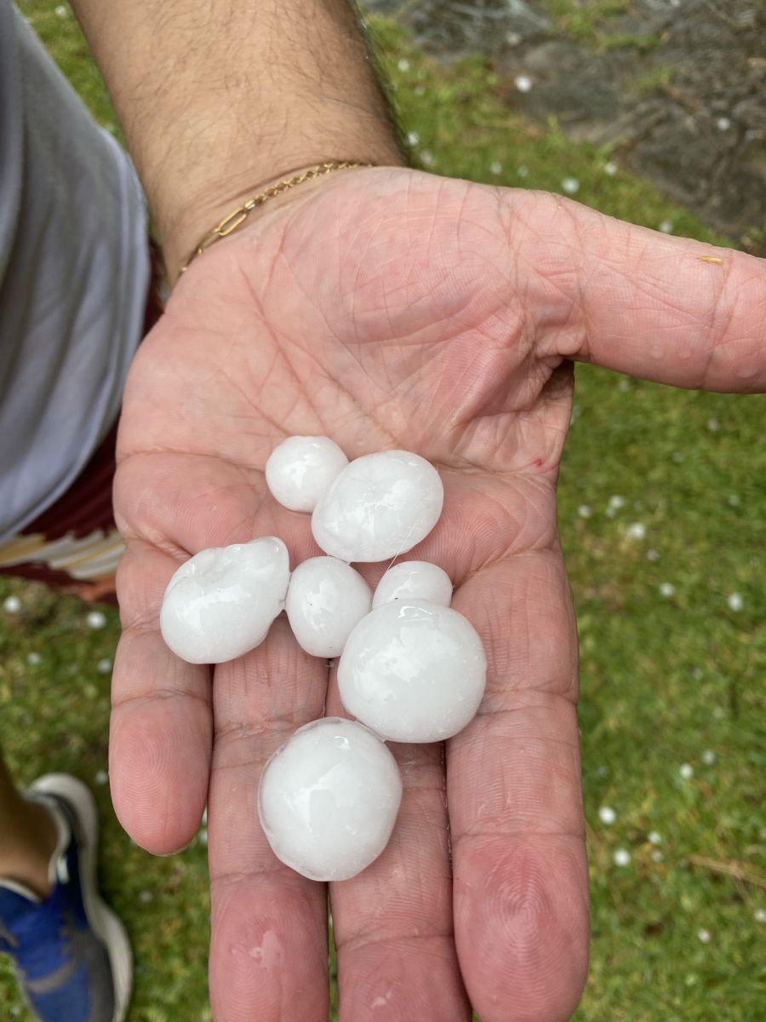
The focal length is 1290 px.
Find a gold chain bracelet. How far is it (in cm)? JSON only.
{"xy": [260, 200], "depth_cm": 31.5}
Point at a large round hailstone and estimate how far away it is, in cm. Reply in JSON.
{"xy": [330, 798], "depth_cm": 24.6}
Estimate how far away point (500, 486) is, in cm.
28.3
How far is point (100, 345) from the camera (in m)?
0.32
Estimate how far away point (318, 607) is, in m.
0.27
